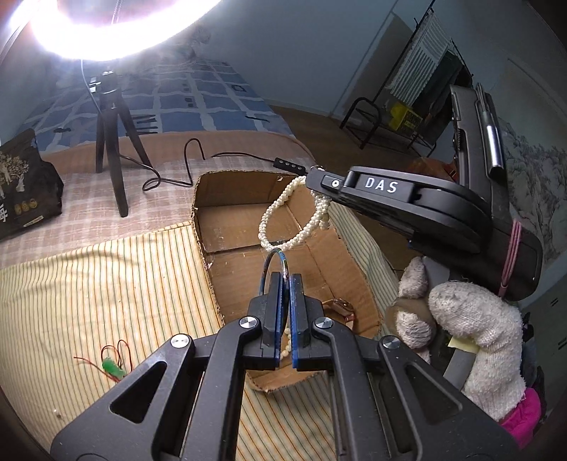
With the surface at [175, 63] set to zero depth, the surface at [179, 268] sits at -43.7 cm.
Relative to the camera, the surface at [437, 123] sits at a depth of 176.1 cm.
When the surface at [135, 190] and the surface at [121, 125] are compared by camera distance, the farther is the surface at [121, 125].
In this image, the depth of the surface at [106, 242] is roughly 21.1 cm.
